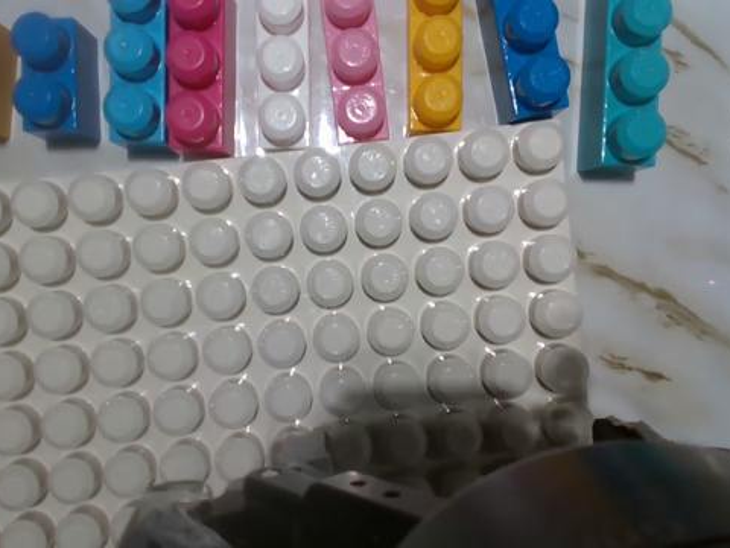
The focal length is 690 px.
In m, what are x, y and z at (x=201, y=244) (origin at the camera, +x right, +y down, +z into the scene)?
(-0.093, -0.017, 0.389)

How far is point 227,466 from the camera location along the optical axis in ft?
1.30

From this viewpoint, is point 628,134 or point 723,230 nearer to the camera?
point 628,134

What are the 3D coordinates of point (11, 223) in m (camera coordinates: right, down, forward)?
(-0.203, -0.029, 0.390)

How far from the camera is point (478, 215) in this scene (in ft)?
1.29

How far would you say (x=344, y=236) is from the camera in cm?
39.6

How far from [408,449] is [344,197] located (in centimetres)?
15.0

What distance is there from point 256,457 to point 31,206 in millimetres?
191

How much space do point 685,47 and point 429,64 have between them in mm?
163

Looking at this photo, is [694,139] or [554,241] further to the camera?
[694,139]

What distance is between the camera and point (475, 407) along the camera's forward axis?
0.41m

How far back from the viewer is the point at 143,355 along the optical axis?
398mm

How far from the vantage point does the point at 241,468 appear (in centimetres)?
39.5

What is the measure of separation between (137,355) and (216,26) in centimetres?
19.2

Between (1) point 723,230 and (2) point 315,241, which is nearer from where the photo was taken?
(2) point 315,241

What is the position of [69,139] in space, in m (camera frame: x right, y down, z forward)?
(-0.176, -0.080, 0.406)

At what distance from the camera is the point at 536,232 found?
15.97 inches

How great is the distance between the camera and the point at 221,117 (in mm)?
387

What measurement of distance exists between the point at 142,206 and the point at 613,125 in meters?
0.27

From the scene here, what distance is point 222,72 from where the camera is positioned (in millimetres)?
388

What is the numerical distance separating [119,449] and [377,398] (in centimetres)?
15.5
